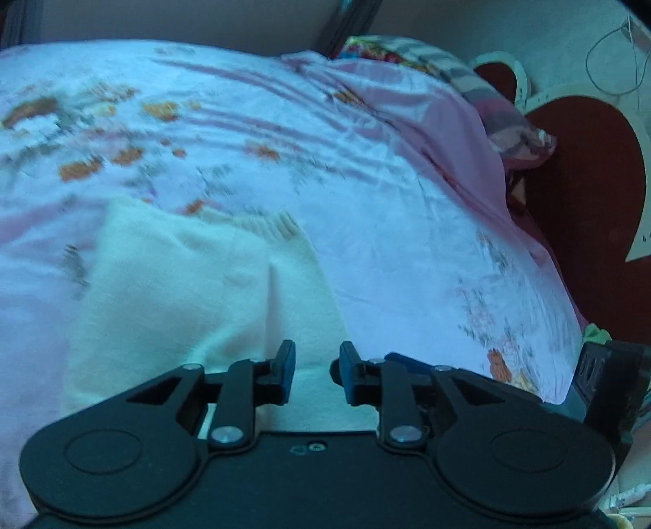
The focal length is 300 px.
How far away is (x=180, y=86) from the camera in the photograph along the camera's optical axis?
483 mm

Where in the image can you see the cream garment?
[183, 285]

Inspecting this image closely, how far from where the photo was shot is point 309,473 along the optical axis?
0.050 m

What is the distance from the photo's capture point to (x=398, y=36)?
1.406m

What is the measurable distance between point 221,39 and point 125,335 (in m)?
1.709

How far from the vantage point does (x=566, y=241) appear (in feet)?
2.514

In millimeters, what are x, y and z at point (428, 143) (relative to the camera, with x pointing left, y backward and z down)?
(-270, -656, -324)

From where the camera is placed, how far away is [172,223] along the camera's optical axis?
0.857 feet

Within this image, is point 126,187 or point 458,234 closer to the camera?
point 126,187

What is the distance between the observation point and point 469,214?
64.7cm

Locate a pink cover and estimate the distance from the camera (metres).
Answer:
[427, 122], 0.628 metres

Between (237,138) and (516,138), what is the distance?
2.559 feet

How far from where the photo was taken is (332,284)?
0.318 m

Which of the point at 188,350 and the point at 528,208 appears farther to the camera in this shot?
the point at 528,208

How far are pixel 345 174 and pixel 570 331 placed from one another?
69.8cm

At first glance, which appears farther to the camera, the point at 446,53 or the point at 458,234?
the point at 446,53

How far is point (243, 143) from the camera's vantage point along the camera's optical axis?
0.425 meters

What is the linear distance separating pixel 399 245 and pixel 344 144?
0.881 ft

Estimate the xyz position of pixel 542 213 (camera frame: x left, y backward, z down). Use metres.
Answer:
(-0.802, -0.851, -0.222)
